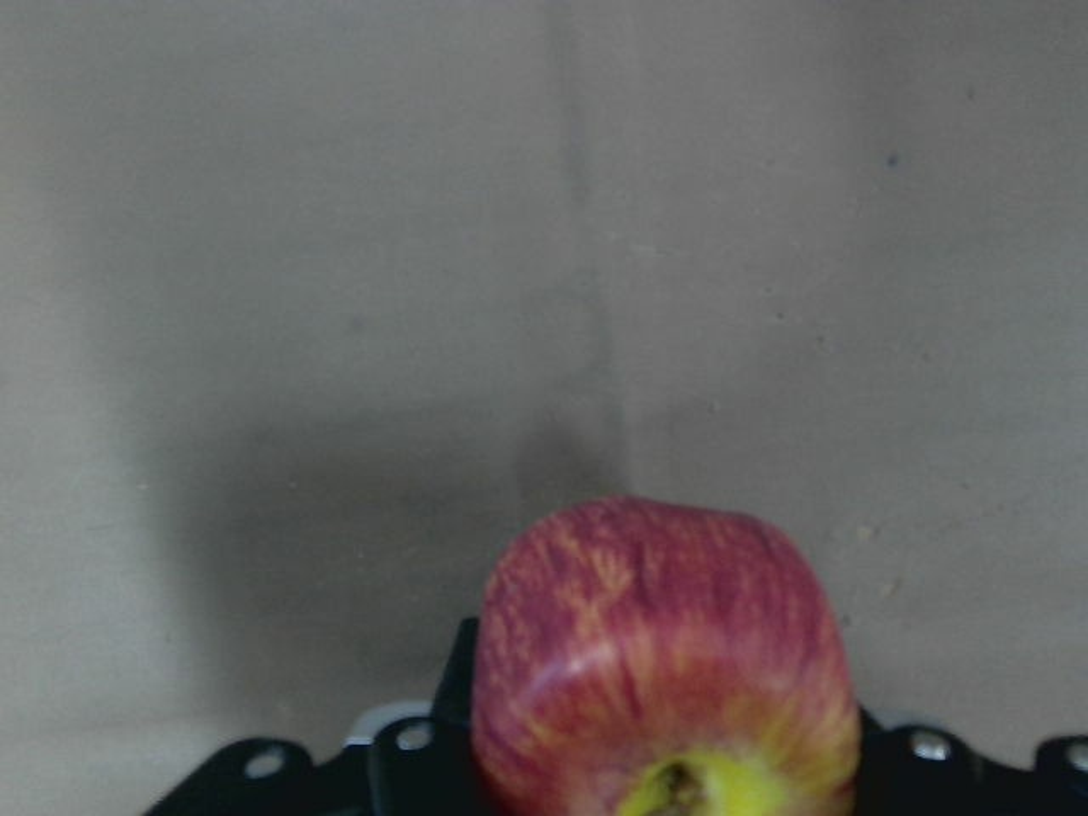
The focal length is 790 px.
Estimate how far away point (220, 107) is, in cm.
15.0
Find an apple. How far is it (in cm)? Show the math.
Position in the image: (663, 675)
Endpoints: (476, 656), (844, 656)
Size in pixels = 844 - 476 = 368 px
Physical size: about 5.2 cm
Depth = focal length * physical size / size in pixels = 790 * 5.2 / 368 = 11.2 cm
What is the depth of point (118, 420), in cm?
16.5
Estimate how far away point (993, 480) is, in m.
0.164
